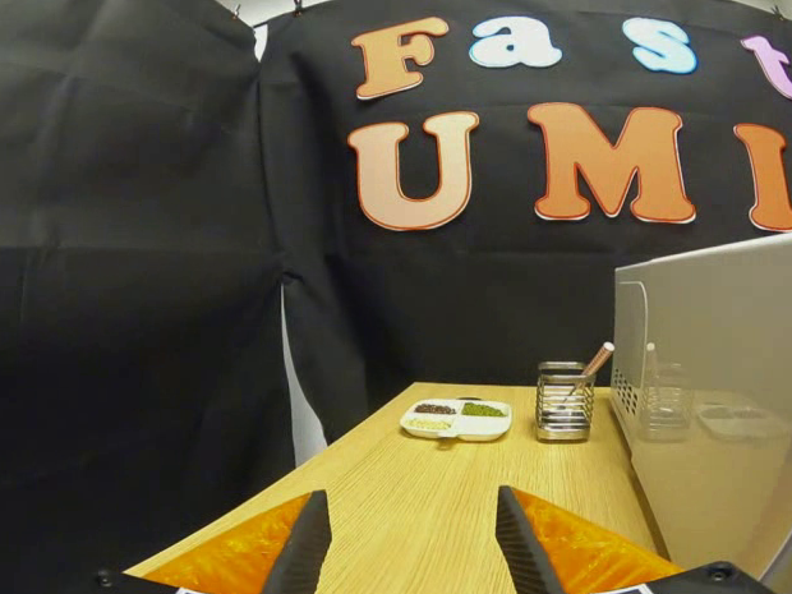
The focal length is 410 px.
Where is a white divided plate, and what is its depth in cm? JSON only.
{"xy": [456, 418], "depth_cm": 58.5}
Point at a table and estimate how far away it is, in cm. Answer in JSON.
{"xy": [418, 572], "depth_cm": 23.9}
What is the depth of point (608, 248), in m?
0.77
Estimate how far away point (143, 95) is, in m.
0.60
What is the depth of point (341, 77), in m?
0.92
